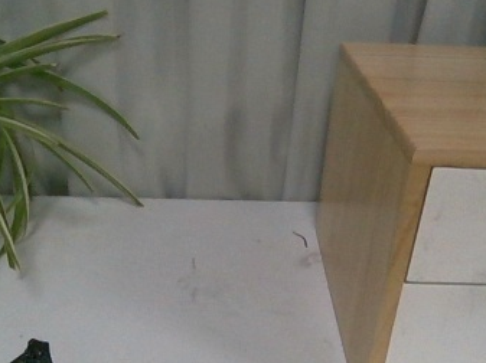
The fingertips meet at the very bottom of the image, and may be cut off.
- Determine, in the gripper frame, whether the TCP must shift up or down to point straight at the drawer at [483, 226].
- down
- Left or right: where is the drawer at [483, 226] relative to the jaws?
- right
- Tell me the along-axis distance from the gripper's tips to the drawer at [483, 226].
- 22.0 cm
